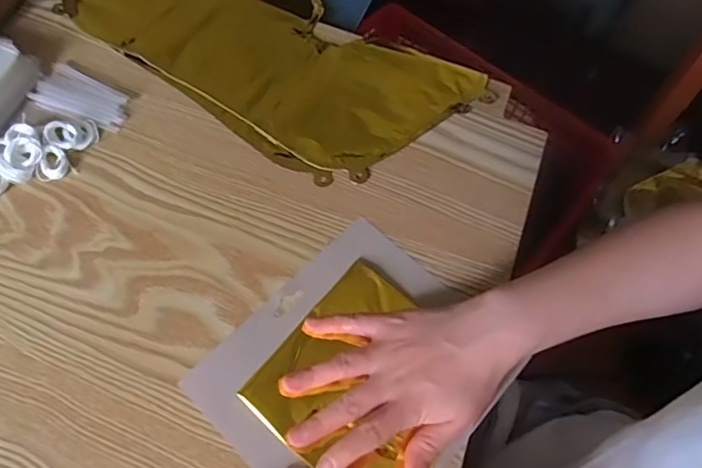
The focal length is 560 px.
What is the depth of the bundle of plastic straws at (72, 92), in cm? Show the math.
Edge pixels: (39, 80), (123, 125)
True size ≈ 8.4 cm
Size in pixels = √((123 - 39)² + (125 - 80)²) = 95 px
Distance from the camera = focal length · true size / size in pixels = 560 · 8.4 / 95 = 49.5 cm
